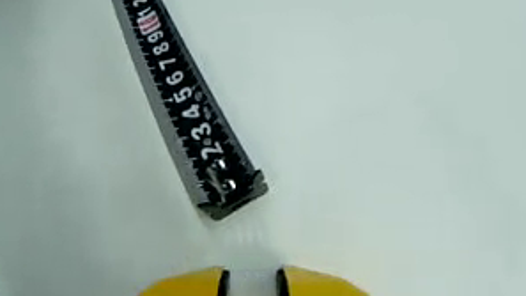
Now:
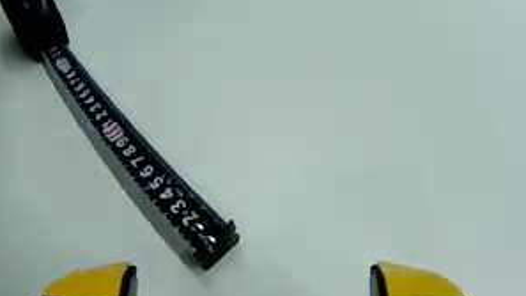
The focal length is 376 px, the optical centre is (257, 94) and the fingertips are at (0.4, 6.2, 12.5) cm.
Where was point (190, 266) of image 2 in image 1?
[199, 214]
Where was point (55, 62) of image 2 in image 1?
out of view
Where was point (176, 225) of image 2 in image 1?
[191, 157]
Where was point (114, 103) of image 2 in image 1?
out of view
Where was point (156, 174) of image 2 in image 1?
[185, 84]
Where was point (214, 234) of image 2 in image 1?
[236, 179]
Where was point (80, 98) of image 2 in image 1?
out of view
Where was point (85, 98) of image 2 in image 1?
out of view
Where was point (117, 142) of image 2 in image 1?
[150, 36]
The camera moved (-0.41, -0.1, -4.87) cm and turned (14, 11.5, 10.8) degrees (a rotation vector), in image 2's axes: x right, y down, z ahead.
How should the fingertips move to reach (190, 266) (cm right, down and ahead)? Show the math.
Same point in image 1: (199, 214)
Lens distortion: too large to triangulate
Depth by eye ≈ 17.2 cm
Right of the camera ≈ -3.4 cm
Down from the camera ≈ 8.6 cm
From the fingertips = (right, down, depth) − fingertips = (-3.4, 8.6, 17.2) − (0.4, 6.2, 12.5) = (-3.8, 2.4, 4.7) cm
Between the fingers? no
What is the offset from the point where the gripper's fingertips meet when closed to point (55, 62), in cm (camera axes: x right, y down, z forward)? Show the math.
Same point in image 1: out of view, so can't triangulate
Depth by eye ≈ 27.8 cm
Right of the camera ≈ -16.7 cm
Down from the camera ≈ -2.6 cm
From the fingertips = (right, down, depth) − fingertips = (-16.7, -2.6, 27.8) − (0.4, 6.2, 12.5) = (-17.1, -8.8, 15.3) cm
Between the fingers? no
